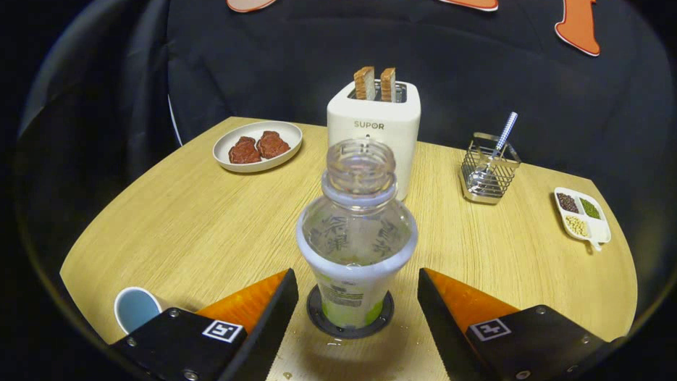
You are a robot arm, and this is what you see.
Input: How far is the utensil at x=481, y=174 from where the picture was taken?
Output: Looks like 33.3 centimetres.
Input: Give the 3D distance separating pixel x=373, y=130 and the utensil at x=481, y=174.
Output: Around 20.9 centimetres.
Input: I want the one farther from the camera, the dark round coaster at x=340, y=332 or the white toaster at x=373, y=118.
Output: The white toaster is the farther one.
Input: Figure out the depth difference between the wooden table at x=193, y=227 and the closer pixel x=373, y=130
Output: 5.3 centimetres behind.
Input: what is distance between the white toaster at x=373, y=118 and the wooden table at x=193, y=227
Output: Close to 31.4 centimetres.
